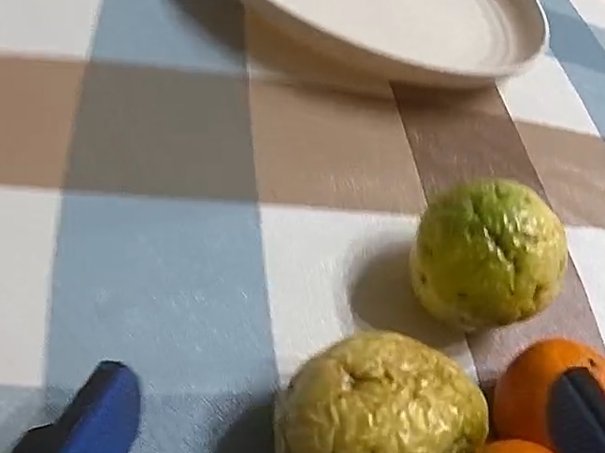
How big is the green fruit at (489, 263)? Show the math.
True size ≈ 4.3 cm
Edge pixels: (476, 181), (499, 325)
Size in pixels = √((499 − 476)² + (325 − 181)²) = 146 px
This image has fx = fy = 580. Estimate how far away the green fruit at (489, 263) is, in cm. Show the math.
Depth = focal length × true size ÷ size in pixels = 580 × 4.3 ÷ 146 = 17.1 cm
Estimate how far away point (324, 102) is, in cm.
23.4
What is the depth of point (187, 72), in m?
0.217
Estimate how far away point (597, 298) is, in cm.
22.2
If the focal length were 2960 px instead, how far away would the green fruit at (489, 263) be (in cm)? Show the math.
Depth = focal length × true size ÷ size in pixels = 2960 × 4.3 ÷ 146 = 87.2 cm
